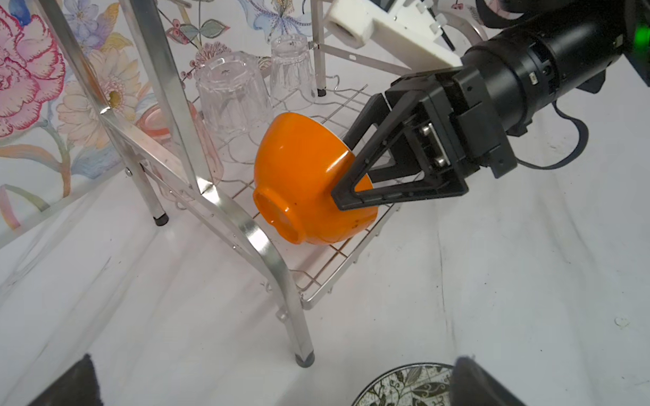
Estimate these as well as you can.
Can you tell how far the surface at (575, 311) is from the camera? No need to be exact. Roughly 13 inches.
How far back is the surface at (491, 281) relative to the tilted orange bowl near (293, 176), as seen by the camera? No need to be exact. Roughly 3 inches.
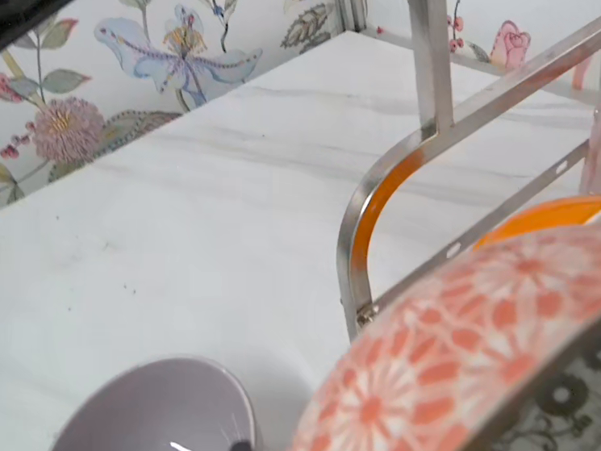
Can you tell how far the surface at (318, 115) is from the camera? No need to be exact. Roughly 25 inches.
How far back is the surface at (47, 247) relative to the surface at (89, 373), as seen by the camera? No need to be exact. Roughly 5 inches.
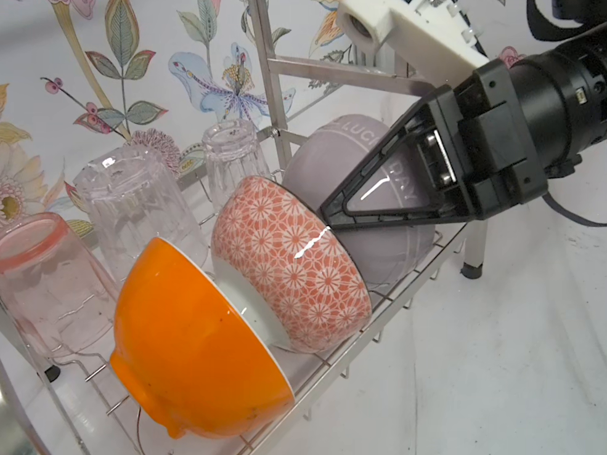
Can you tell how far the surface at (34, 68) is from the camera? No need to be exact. Roughly 18 inches.
